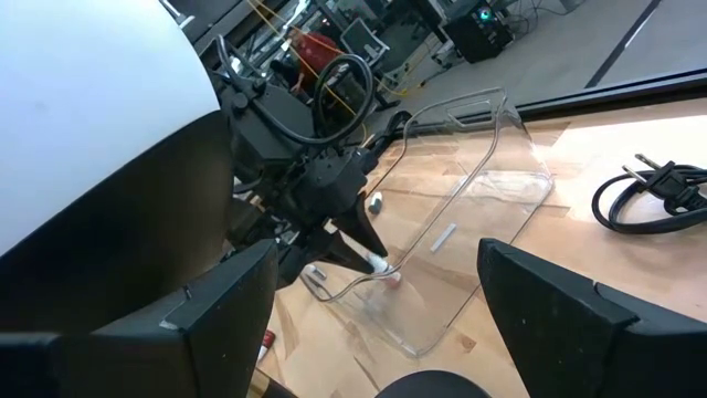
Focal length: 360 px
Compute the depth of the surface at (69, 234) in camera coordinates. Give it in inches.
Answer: That's 3.8 inches.
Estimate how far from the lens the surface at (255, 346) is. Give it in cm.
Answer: Somewhere near 8.7 centimeters.
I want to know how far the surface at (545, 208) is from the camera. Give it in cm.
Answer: It's 33.8 centimeters away.
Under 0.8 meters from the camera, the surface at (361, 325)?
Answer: Yes.
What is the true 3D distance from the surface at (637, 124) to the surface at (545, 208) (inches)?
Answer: Estimated: 4.3 inches.
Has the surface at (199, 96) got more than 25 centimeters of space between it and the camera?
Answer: No.
